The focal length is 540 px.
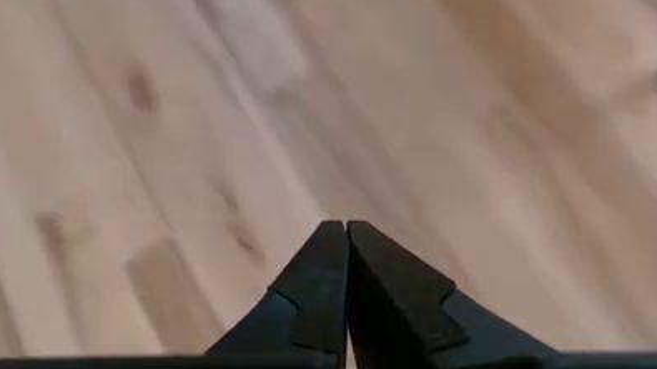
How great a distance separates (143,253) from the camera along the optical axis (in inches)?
13.82

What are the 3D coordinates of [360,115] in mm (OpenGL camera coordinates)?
(19, 44, -338)

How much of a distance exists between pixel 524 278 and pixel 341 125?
13.8cm

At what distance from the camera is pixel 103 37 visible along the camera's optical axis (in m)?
0.38

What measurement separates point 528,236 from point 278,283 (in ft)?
0.86

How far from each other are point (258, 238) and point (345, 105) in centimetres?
10.0

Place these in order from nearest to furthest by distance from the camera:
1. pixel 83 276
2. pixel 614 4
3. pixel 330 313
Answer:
1. pixel 330 313
2. pixel 614 4
3. pixel 83 276

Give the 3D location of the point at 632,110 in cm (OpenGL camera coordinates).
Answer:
(17.0, 4.2, -30.8)

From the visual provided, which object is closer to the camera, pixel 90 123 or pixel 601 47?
pixel 601 47

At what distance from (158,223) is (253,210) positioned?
0.07m

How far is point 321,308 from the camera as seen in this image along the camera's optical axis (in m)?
0.07

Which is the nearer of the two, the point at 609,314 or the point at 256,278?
the point at 609,314

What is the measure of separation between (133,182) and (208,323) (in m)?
0.11

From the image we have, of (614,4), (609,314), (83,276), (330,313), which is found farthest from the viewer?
(83,276)

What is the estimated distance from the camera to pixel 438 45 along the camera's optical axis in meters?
0.34

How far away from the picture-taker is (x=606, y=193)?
30.4 centimetres

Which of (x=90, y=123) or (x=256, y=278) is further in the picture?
(x=90, y=123)

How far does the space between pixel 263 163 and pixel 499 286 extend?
6.21 inches

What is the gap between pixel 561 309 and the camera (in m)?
0.30

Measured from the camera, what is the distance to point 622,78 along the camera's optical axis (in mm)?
311

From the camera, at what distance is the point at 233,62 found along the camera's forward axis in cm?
36.0

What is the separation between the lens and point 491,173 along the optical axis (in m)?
0.32

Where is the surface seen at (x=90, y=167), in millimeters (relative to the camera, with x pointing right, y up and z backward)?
(-167, 12, -369)
